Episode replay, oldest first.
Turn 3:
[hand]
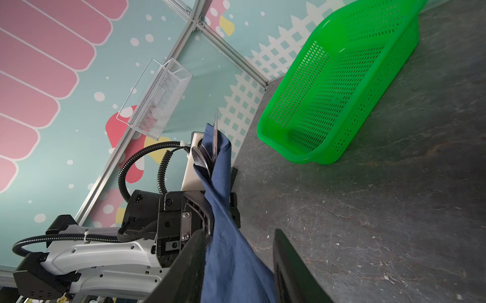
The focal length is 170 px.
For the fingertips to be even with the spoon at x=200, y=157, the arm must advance 0.100 meters.
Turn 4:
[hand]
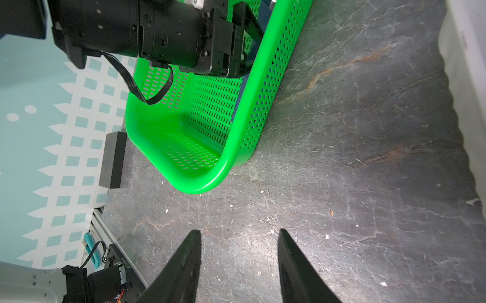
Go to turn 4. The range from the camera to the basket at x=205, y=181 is 0.176 meters.
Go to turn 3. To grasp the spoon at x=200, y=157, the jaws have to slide left.
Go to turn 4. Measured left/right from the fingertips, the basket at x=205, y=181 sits 0.033 meters to the left.
